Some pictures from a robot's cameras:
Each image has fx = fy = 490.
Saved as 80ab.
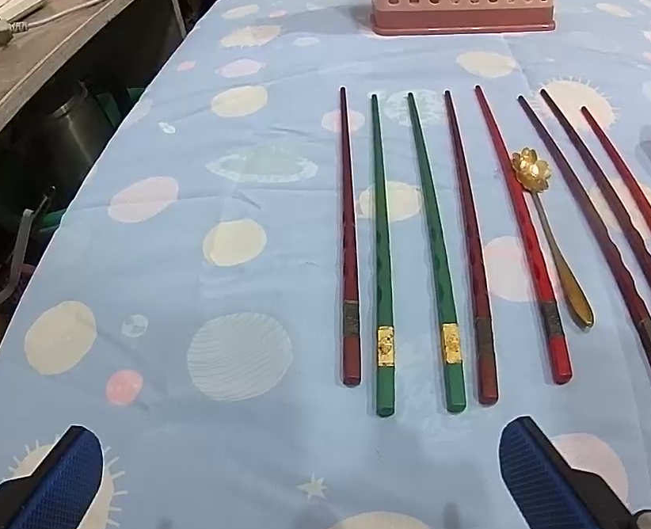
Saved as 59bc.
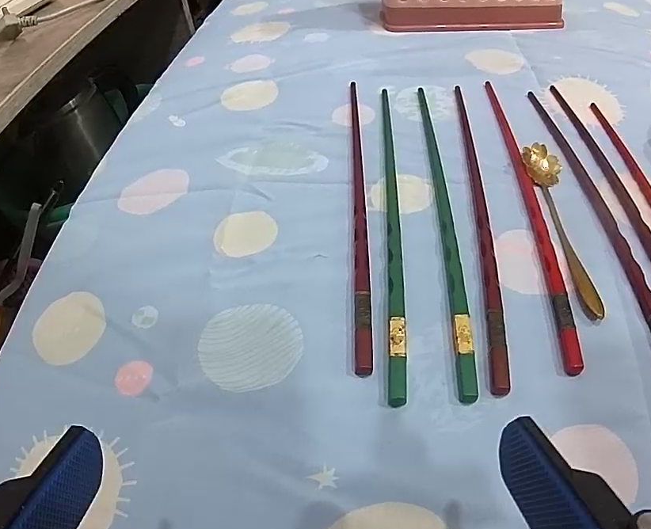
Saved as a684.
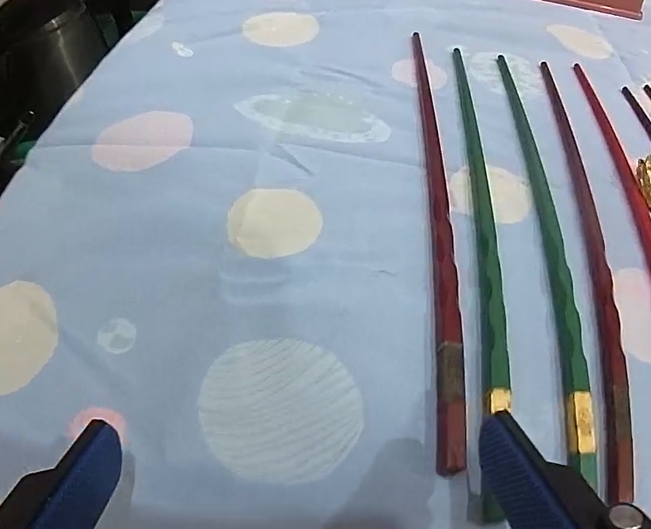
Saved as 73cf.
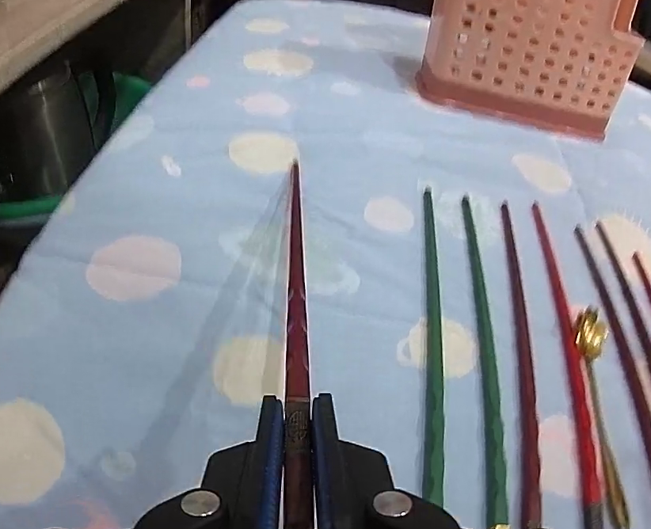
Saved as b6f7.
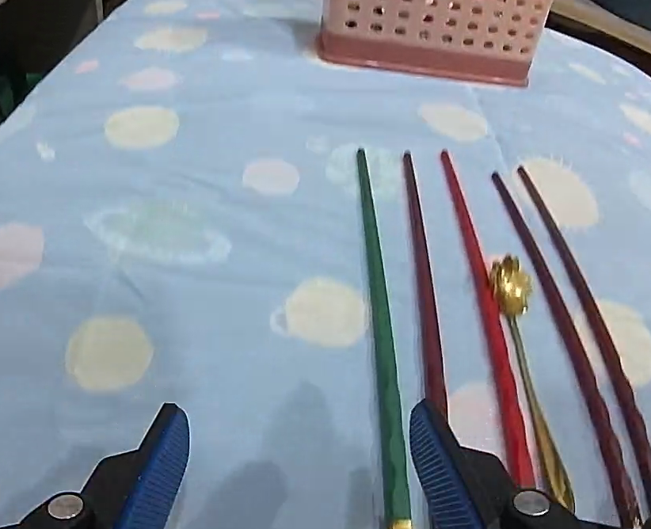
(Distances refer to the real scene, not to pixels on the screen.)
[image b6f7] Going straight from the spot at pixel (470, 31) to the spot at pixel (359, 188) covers 19 centimetres.
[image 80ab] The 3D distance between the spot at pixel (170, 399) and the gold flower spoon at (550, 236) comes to 21 centimetres.
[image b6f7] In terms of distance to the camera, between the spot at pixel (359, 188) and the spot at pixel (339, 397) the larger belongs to the spot at pixel (359, 188).
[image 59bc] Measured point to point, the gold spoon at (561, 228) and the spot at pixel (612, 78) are 20 centimetres apart.
